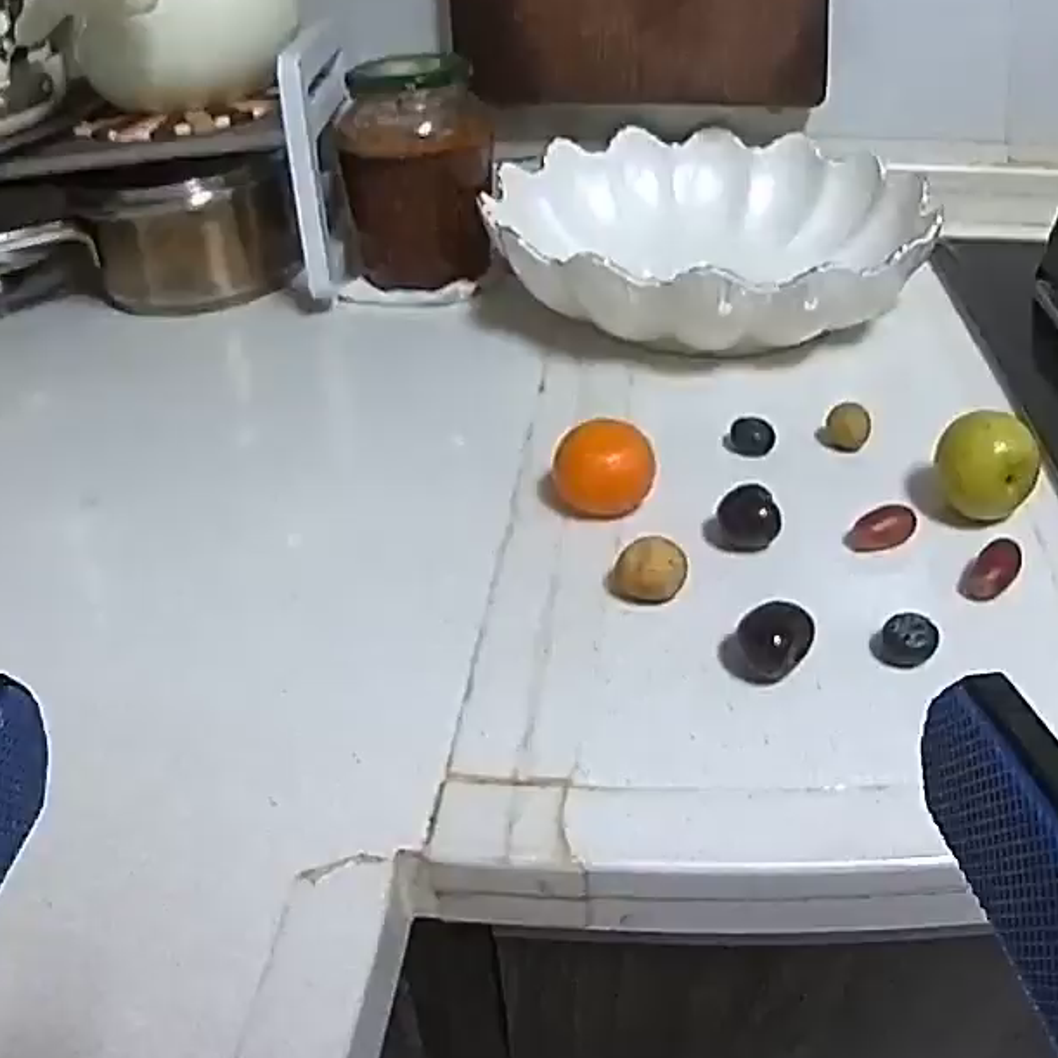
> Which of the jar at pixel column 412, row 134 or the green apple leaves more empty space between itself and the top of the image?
the green apple
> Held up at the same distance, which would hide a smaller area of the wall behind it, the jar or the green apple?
the green apple
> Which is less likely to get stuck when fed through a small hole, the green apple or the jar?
the green apple
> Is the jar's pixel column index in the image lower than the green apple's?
yes
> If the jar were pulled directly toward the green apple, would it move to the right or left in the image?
right
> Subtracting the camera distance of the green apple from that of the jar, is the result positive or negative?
positive
